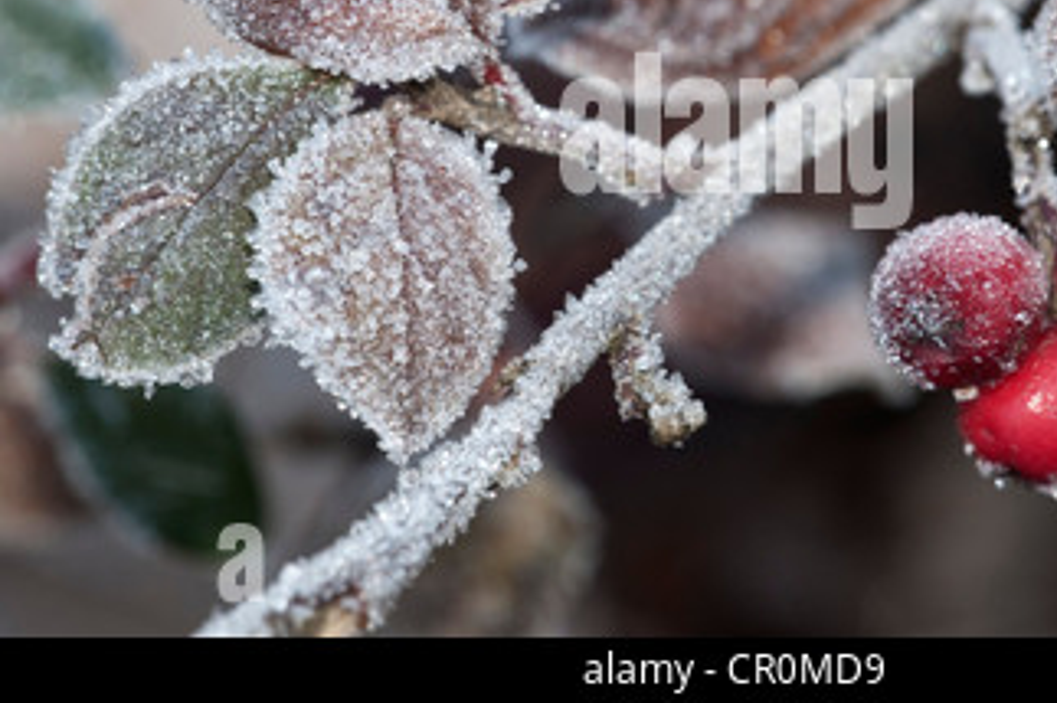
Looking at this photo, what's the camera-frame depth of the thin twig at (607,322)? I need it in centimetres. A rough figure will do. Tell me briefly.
The thin twig at (607,322) sits about 12 cm away.

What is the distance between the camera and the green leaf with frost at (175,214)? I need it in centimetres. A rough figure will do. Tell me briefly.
Roughly 12 cm.

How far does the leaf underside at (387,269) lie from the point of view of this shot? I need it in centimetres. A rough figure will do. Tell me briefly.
It's roughly 12 cm from the lens.

